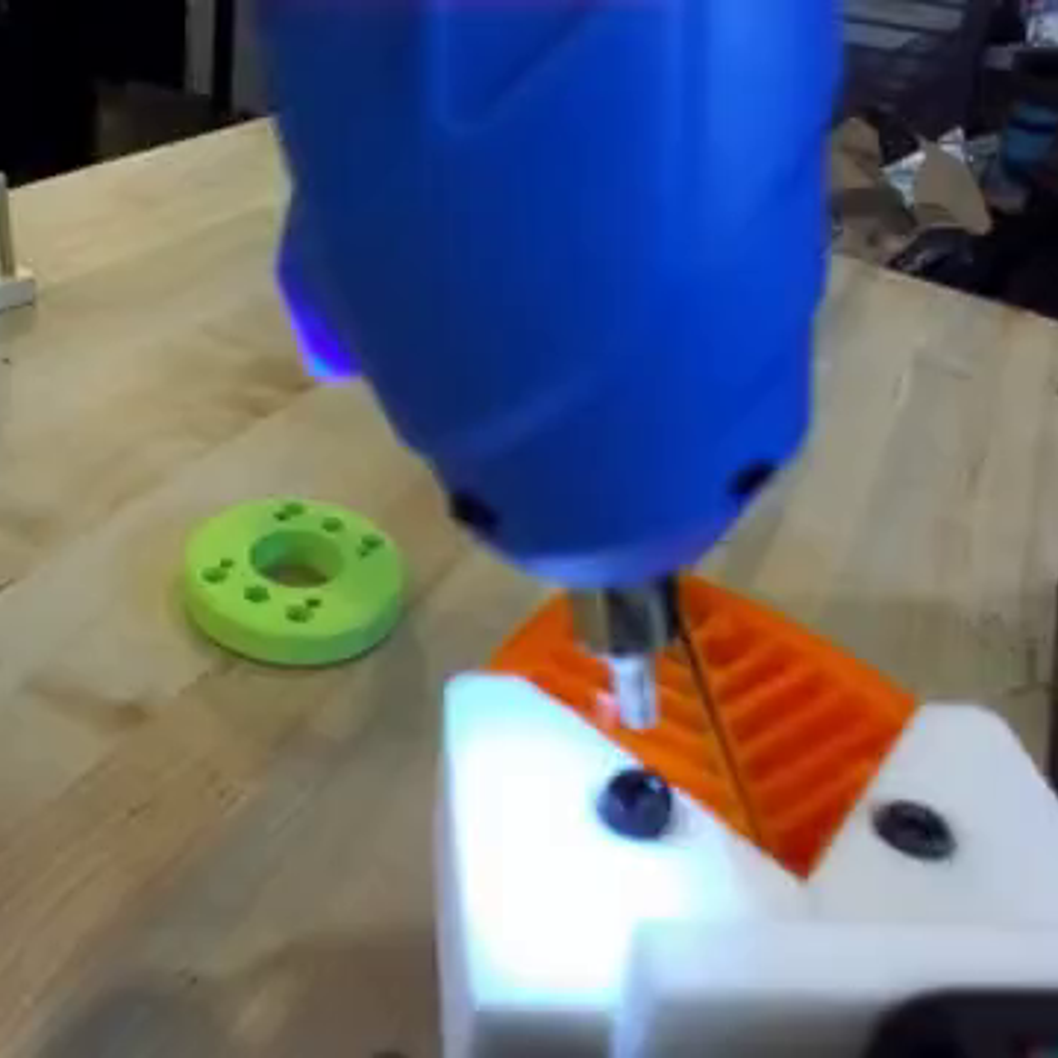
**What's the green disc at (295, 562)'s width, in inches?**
About 3.4 inches.

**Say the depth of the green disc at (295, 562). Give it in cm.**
That's 44.9 centimeters.

